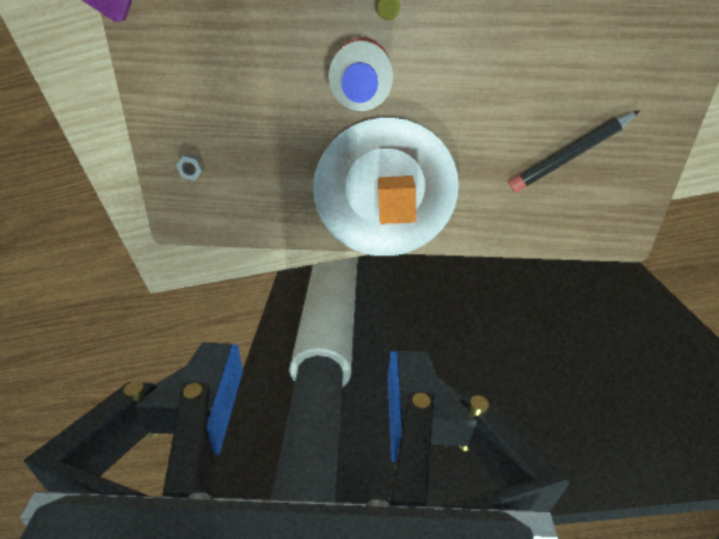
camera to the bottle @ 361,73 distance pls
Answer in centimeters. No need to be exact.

Somewhere near 36 cm.

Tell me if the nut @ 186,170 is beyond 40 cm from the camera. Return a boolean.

True

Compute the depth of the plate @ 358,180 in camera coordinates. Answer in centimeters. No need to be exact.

Estimated at 53 cm.

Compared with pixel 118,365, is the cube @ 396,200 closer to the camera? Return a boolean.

True

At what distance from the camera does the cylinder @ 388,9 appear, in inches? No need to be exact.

Estimated at 16 in.

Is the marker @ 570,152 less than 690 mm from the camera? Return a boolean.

True

